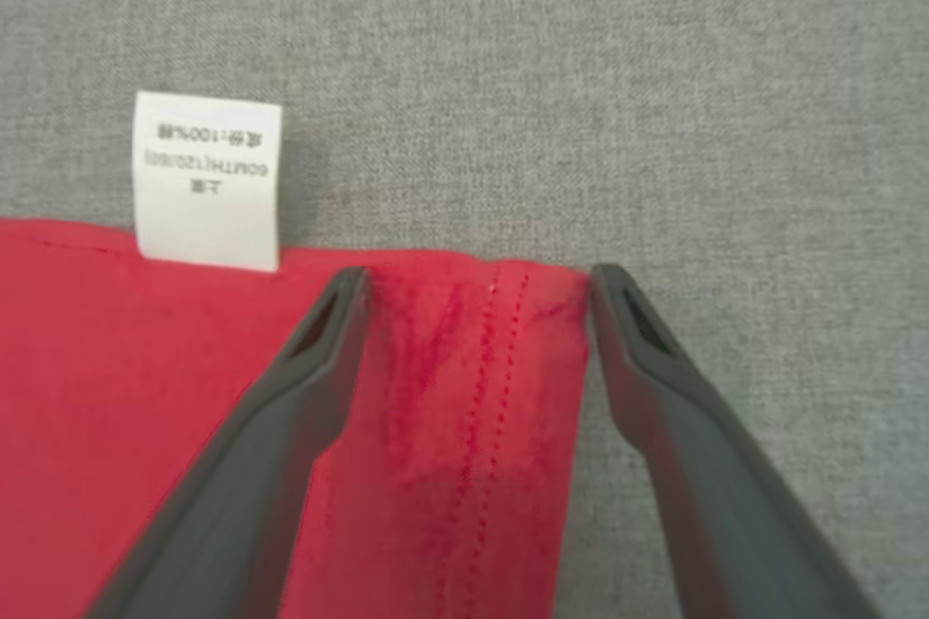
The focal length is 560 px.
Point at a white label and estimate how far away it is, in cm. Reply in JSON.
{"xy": [209, 139], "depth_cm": 9.7}
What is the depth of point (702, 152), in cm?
10.9
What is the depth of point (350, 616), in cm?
10.3
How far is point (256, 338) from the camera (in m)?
0.110
